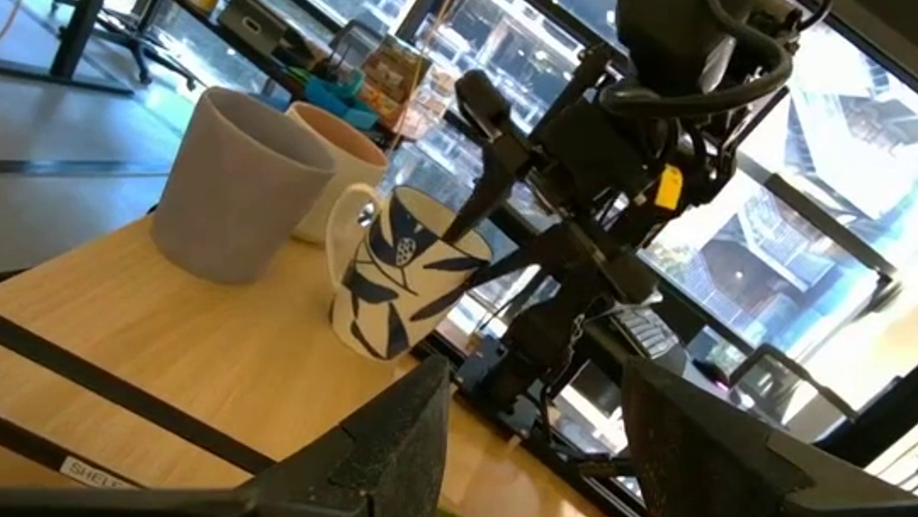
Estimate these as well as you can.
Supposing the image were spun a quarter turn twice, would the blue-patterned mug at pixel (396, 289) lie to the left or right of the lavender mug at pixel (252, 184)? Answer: left
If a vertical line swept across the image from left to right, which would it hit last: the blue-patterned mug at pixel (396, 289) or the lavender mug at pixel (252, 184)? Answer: the blue-patterned mug
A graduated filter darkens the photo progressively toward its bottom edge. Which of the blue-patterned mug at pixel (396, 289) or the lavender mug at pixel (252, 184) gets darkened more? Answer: the blue-patterned mug
